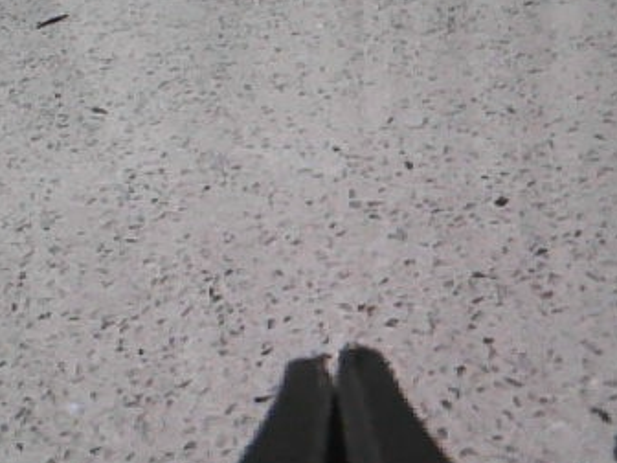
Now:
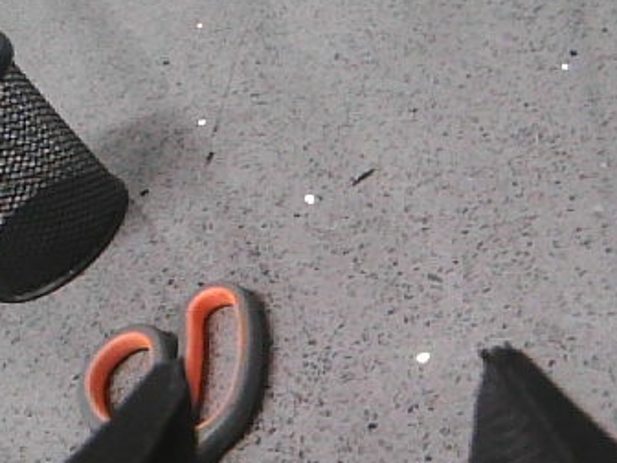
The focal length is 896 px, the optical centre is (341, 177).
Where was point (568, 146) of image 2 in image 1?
[287, 8]
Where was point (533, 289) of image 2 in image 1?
[209, 123]
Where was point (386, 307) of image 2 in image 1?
[31, 134]
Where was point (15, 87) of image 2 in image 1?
out of view
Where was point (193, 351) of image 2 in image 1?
out of view
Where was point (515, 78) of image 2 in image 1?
out of view
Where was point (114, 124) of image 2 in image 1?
out of view
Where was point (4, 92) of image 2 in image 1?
out of view
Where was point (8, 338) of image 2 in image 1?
out of view
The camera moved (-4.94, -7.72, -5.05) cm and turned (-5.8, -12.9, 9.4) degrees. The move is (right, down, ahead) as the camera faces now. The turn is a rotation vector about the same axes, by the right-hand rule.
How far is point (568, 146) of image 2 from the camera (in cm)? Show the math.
Match in image 1: (287, 8)
Lens distortion: small
Without the rotation = (287, 8) rotated by (5.8, 12.9, -9.4) degrees = (455, -95)
Shift in y = -95 − 146 = -241 px
Pixels from centre = -95 − 177 = -272 px
Depth = (focal length × move down − pixels from centre × move ahead) ÷ shift = (896 × (-7.72) − (-272) × (-5.05)) ÷ (-241) = (-6917.12 − 1373.6) ÷ (-241) = -8290.72 ÷ (-241) = 34.4 cm
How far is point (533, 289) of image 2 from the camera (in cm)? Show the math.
Match in image 1: (209, 123)
Lens distortion: small
Without the rotation = (209, 123) rotated by (5.8, 12.9, -9.4) degrees = (396, 38)
Shift in y = 38 − 289 = -251 px
Pixels from centre = 38 − 177 = -139 px
Depth = (focal length × move down − pixels from centre × move ahead) ÷ shift = (896 × (-7.72) − (-139) × (-5.05)) ÷ (-251) = (-6917.12 − 701.95) ÷ (-251) = -7619.07 ÷ (-251) = 30.4 cm
